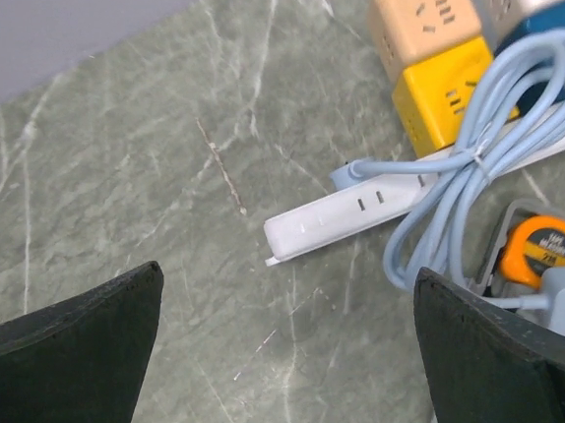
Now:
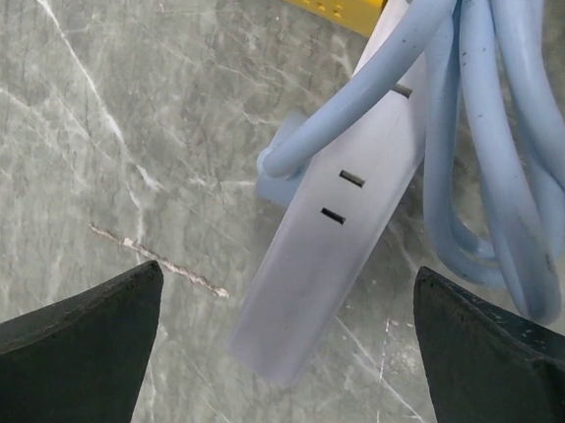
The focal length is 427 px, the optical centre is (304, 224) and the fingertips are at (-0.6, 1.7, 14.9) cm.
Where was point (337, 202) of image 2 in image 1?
[367, 201]
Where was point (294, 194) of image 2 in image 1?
[352, 185]
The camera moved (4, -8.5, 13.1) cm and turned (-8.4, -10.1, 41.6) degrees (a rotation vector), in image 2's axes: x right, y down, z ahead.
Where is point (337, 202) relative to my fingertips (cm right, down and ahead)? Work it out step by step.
Match in image 1: (367, 201)
Lens distortion: small
Corrected for the turn = (367, 201) rotated by (8.4, 10.1, -41.6) degrees = (386, 75)
Parallax in y = 75 - 202 = -127 px
Pixels from centre = 75 - 224 = -149 px
Depth = (focal length * move down - pixels from centre * move ahead) / parallax = (427 * (-8.5) - (-149) * 13.1) / (-127) = (-3629.5 - (-1951.9)) / (-127) = -1677.6 / (-127) = 13.2 cm
Right of the camera = (x - centre x) * depth / focal length = (337 - 304) * 13.2 / 427 = 1.0 cm
Down from the camera = (y - centre y) * depth / focal length = (202 - 224) * 13.2 / 427 = -0.7 cm
From the fingertips = (right, down, depth) - fingertips = (1.0, -0.7, 13.2) - (-0.6, 1.7, 14.9) = (1.6, -2.4, -1.7) cm
If I closed now, would that point be between the fingertips? no
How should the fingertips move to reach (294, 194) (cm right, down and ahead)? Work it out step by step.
Match in image 1: (352, 185)
Lens distortion: small
Corrected for the turn = (352, 185) rotated by (8.4, 10.1, -41.6) degrees = (363, 73)
Parallax in y = 73 - 194 = -121 px
Pixels from centre = 73 - 224 = -151 px
Depth = (focal length * move down - pixels from centre * move ahead) / parallax = (427 * (-8.5) - (-151) * 13.1) / (-121) = (-3629.5 - (-1978.1)) / (-121) = -1651.4 / (-121) = 13.6 cm
Right of the camera = (x - centre x) * depth / focal length = (294 - 304) * 13.6 / 427 = -0.3 cm
Down from the camera = (y - centre y) * depth / focal length = (194 - 224) * 13.6 / 427 = -1.0 cm
From the fingertips = (right, down, depth) - fingertips = (-0.3, -1.0, 13.6) - (-0.6, 1.7, 14.9) = (0.3, -2.7, -1.3) cm
If I closed now, would that point be between the fingertips? no
